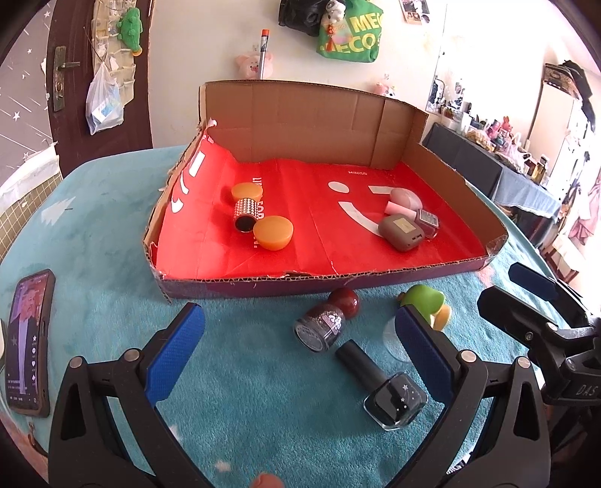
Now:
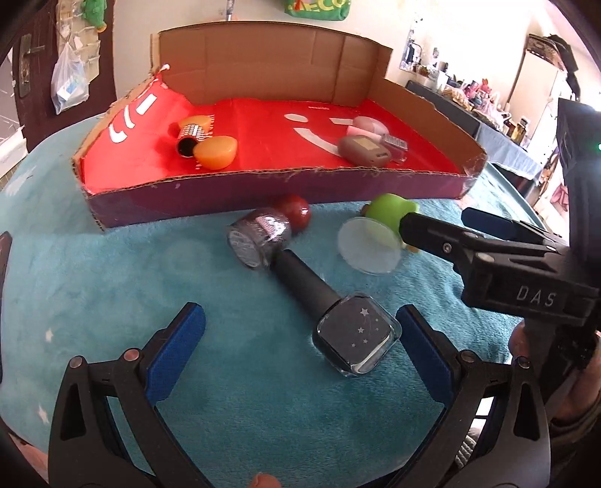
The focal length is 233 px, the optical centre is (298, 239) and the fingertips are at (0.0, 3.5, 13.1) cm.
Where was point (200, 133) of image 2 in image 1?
[256, 210]
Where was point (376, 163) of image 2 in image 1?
[412, 245]
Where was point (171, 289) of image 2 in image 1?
[246, 365]
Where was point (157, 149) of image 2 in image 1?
[214, 221]
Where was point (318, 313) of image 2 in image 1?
[373, 388]
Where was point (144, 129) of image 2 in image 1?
[198, 195]
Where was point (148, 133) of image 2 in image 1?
[203, 201]
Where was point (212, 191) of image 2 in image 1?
[282, 287]
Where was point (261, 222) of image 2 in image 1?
[325, 319]
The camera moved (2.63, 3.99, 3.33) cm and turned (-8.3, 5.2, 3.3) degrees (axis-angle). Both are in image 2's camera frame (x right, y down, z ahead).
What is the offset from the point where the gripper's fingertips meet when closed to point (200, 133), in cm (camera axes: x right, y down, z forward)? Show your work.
Same point in image 1: (256, 210)
Lens distortion: too large to triangulate
Depth by eye ≈ 18.9 cm
Right of the camera ≈ -9.2 cm
Down from the camera ≈ -10.1 cm
From the fingertips = (right, down, depth) - fingertips = (-9.2, -10.1, 18.9) - (0.0, 3.5, 13.1) = (-9.2, -13.6, 5.8) cm
Between the fingers? no
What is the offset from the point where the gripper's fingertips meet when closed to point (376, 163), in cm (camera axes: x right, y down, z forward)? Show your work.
Same point in image 1: (412, 245)
Lens distortion: too large to triangulate
Depth by eye ≈ 20.8 cm
Right of the camera ≈ 7.6 cm
Down from the camera ≈ -7.5 cm
From the fingertips = (right, down, depth) - fingertips = (7.6, -7.5, 20.8) - (0.0, 3.5, 13.1) = (7.6, -11.0, 7.7) cm
Between the fingers? no
